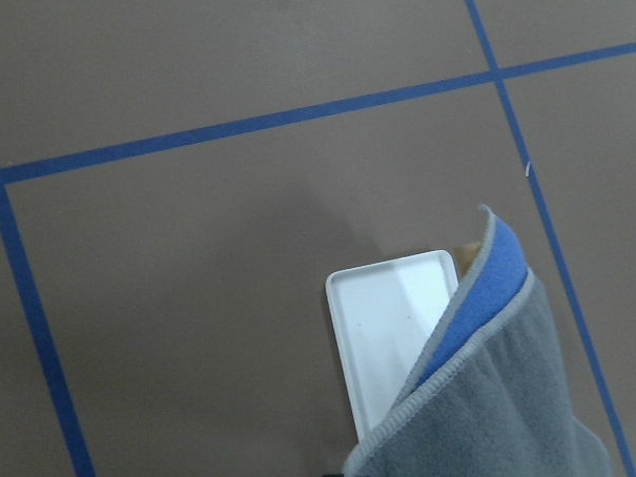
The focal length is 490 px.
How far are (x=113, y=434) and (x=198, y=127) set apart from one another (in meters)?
0.210

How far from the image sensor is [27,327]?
0.968ft

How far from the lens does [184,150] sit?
13.40 inches

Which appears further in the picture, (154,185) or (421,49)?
(421,49)

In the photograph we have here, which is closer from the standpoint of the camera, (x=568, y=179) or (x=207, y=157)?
(x=207, y=157)

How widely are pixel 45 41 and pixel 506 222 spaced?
0.374 m

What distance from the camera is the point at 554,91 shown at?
460mm

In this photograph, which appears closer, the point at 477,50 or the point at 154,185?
the point at 154,185

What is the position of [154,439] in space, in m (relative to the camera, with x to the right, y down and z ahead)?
(-0.104, 0.128, 0.309)

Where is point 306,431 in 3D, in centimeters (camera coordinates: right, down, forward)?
(-0.8, 13.5, 34.1)

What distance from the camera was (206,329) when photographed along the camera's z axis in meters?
0.329

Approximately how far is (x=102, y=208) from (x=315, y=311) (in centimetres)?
16.1

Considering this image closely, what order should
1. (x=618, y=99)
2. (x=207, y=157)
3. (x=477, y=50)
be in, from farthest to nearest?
1. (x=618, y=99)
2. (x=477, y=50)
3. (x=207, y=157)

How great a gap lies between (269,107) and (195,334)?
6.81 inches

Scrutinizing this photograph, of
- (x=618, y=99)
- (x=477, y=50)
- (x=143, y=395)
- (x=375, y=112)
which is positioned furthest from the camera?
(x=618, y=99)

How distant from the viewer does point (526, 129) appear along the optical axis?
17.42 inches

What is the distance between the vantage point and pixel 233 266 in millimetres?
341

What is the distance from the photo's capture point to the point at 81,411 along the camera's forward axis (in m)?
0.298

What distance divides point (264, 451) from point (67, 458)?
12.2cm

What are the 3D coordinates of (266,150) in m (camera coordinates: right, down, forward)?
(-0.038, -0.065, 0.360)

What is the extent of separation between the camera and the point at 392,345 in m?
0.369

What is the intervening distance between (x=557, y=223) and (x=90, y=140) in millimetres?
386

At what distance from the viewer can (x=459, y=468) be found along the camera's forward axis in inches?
8.91
